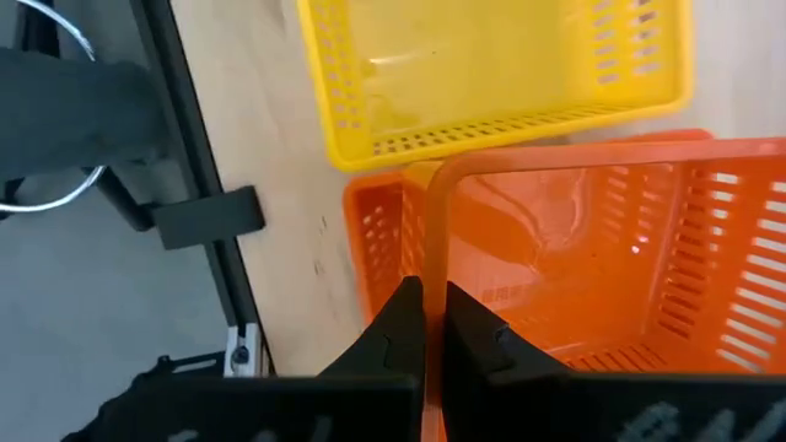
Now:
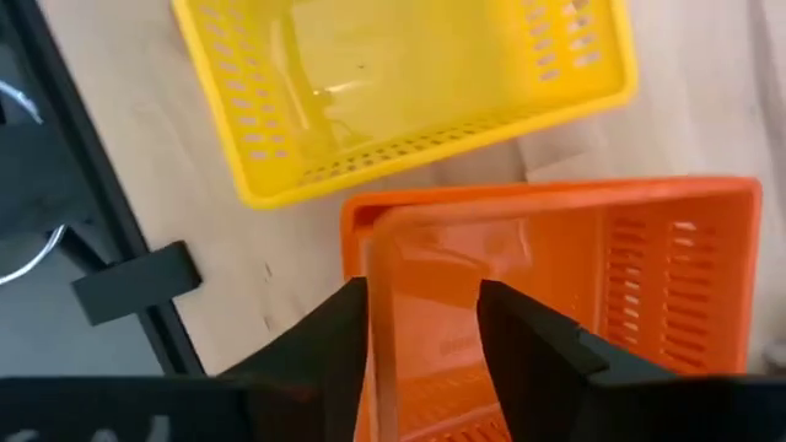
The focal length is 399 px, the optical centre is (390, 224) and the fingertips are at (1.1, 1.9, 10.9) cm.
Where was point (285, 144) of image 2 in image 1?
[359, 117]
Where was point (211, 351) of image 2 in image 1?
[265, 287]
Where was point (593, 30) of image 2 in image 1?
[656, 42]
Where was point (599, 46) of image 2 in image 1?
[660, 57]
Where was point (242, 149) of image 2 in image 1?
[334, 117]
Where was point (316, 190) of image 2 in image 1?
[382, 162]
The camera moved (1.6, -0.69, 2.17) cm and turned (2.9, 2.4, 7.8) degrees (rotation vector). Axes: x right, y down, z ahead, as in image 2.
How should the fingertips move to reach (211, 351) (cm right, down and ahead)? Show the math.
Match in image 1: (265, 287)
Lens distortion: small
Corrected for the turn = (265, 287) rotated by (-2.9, -2.4, -7.8) degrees = (256, 327)
Disparity in x = 256 - 211 = 45 px
Pixels from centre = 256 - 390 = -134 px
Depth = (focal length * move right - pixels from centre * move ahead) / disparity = (399 * 1.6 - (-134) * 2.17) / 45 = (638.4 - (-290.78)) / 45 = 929.18 / 45 = 20.6 cm
Right of the camera = (x - centre x) * depth / focal length = (211 - 390) * 20.6 / 399 = -9.2 cm
Down from the camera = (y - centre y) * depth / focal length = (351 - 224) * 20.6 / 399 = 6.6 cm
From the fingertips = (right, down, depth) - fingertips = (-9.2, 6.6, 20.6) - (1.1, 1.9, 10.9) = (-10.3, 4.7, 9.7) cm
Between the fingers? no
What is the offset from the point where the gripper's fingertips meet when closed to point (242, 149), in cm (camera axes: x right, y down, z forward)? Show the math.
Match in image 1: (334, 117)
Lens distortion: small
Corrected for the turn = (334, 117) rotated by (-2.9, -2.4, -7.8) degrees = (305, 147)
Disparity in x = 305 - 242 = 63 px
Pixels from centre = 305 - 390 = -85 px
Depth = (focal length * move right - pixels from centre * move ahead) / disparity = (399 * 1.6 - (-85) * 2.17) / 63 = (638.4 - (-184.45)) / 63 = 822.85 / 63 = 13.1 cm
Right of the camera = (x - centre x) * depth / focal length = (242 - 390) * 13.1 / 399 = -4.9 cm
Down from the camera = (y - centre y) * depth / focal length = (149 - 224) * 13.1 / 399 = -2.5 cm
From the fingertips = (right, down, depth) - fingertips = (-4.9, -2.5, 13.1) - (1.1, 1.9, 10.9) = (-6.0, -4.4, 2.2) cm
Between the fingers? no
